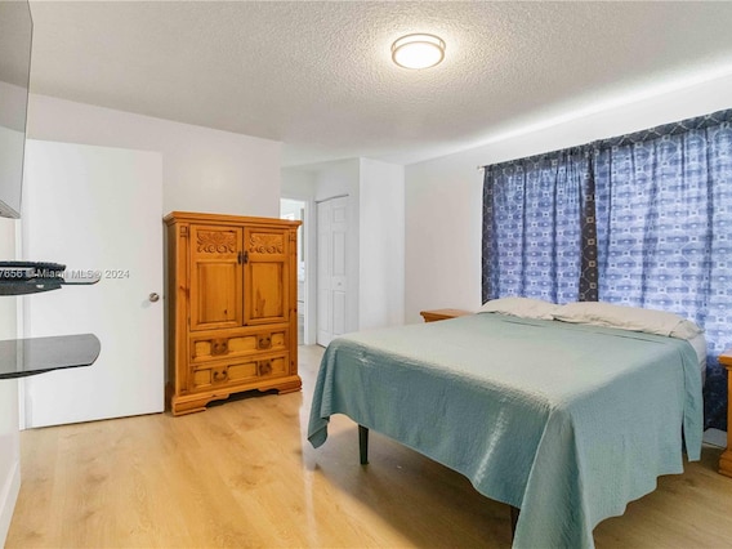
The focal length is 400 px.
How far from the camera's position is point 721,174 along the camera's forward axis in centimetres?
245

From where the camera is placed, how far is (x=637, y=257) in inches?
112

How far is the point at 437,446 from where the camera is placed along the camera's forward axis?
5.53ft

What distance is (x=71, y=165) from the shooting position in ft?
9.07

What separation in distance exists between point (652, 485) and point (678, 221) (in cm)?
186

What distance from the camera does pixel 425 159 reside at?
465cm

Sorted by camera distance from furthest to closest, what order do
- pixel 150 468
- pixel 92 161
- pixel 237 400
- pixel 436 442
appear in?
pixel 237 400 → pixel 92 161 → pixel 150 468 → pixel 436 442

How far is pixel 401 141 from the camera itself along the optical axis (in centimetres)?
390

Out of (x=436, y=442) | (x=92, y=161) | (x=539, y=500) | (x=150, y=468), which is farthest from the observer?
(x=92, y=161)

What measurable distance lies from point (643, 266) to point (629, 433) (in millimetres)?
1747

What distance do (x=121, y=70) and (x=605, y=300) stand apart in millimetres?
3686

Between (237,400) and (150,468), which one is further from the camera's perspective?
(237,400)

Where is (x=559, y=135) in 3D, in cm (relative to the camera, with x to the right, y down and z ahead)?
(168, -120, 340)

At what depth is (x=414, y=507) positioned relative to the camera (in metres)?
1.87

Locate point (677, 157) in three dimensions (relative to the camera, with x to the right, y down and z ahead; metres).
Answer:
(2.11, -0.79, 2.64)

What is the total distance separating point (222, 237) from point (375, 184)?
2.16 meters

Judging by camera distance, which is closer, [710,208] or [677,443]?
[677,443]

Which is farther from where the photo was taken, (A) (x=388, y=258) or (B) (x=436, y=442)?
(A) (x=388, y=258)

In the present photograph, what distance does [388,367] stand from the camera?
6.40 ft

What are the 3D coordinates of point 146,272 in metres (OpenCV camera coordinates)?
(-1.63, -0.01, 3.02)

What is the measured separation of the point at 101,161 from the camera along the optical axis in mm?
2842

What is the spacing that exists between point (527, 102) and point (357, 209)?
221 cm

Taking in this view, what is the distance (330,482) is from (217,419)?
1231 mm
